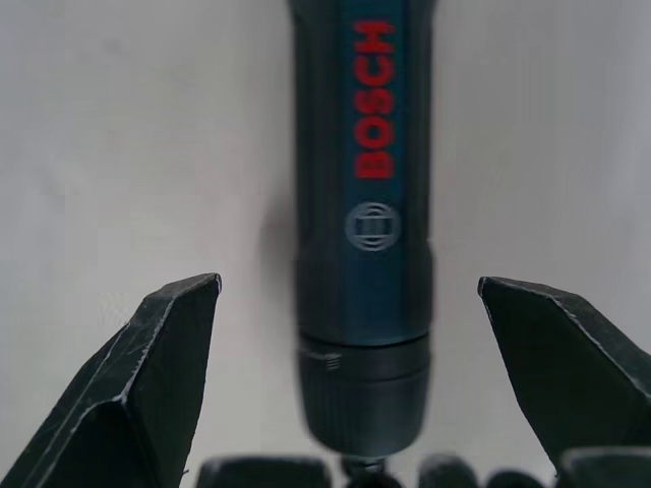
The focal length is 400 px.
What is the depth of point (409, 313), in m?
0.09
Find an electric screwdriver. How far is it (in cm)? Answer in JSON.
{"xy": [362, 51], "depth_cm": 8.3}
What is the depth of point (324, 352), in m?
0.10
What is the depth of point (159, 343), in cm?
6.6
